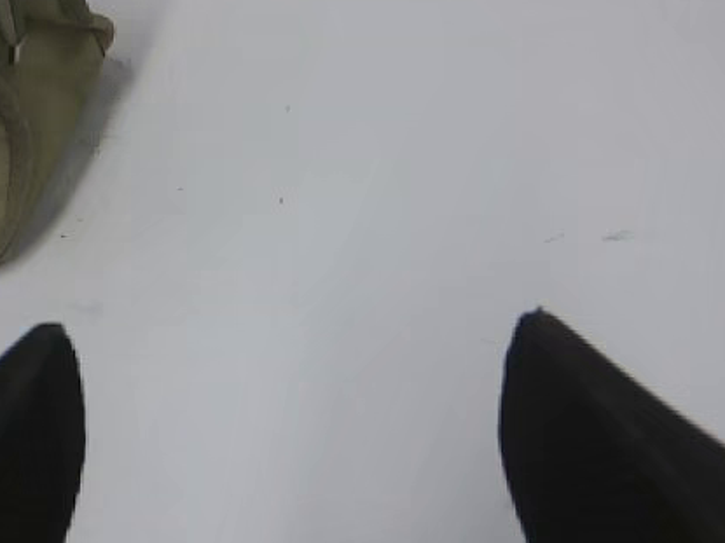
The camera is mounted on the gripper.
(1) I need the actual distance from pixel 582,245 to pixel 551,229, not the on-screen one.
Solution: 0.016 m
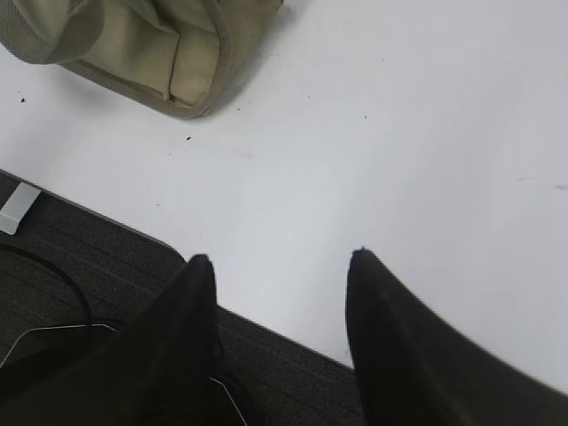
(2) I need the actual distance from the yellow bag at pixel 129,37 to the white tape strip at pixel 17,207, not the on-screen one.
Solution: 0.856 m
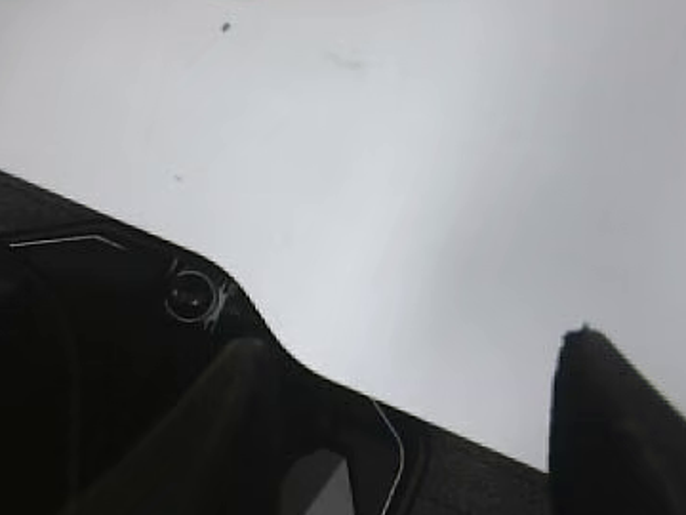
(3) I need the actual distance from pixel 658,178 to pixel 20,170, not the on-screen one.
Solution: 0.240 m
